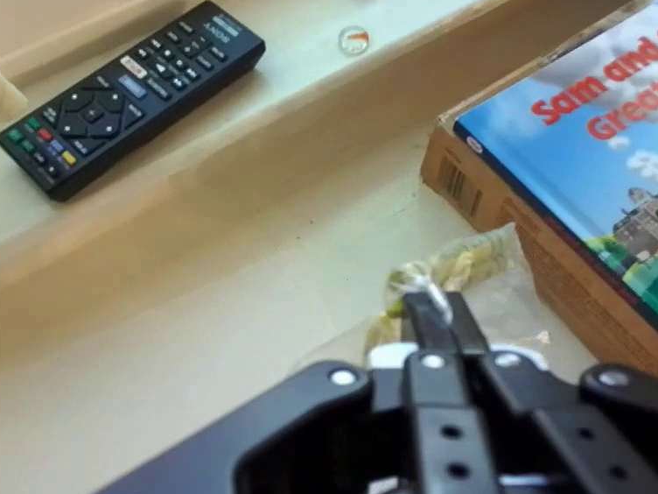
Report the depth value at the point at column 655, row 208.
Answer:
That's 312 mm.
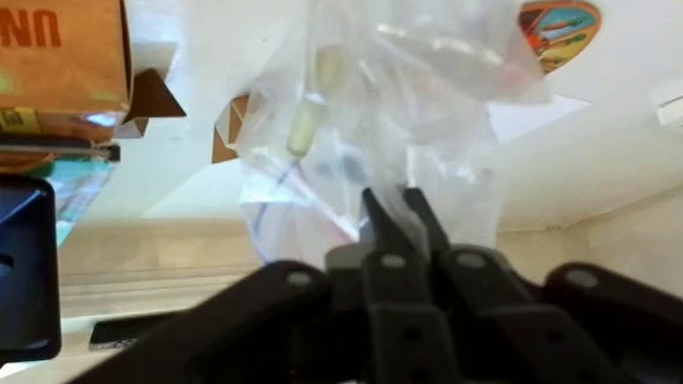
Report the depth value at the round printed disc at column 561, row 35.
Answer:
That's 362 mm.
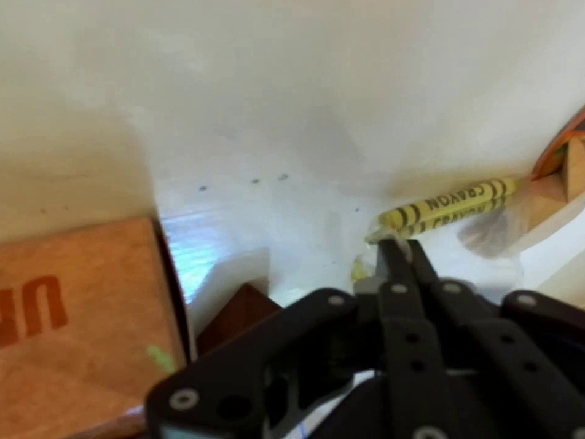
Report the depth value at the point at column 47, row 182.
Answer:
That's 111 mm.
